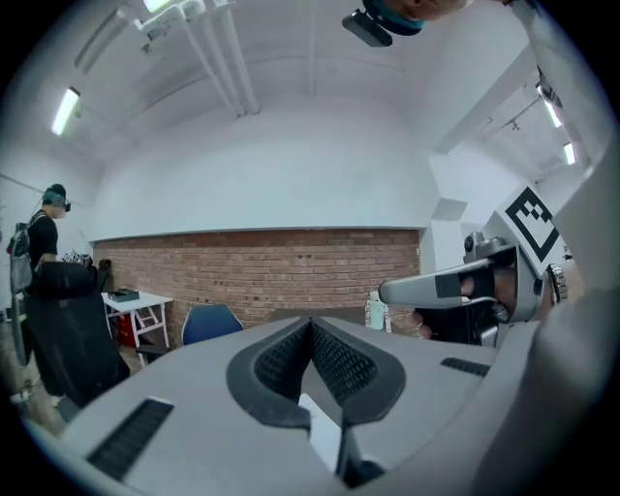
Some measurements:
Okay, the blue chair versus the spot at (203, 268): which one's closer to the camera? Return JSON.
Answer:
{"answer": "blue chair"}
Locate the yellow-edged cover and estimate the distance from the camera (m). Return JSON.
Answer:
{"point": null, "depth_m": null}
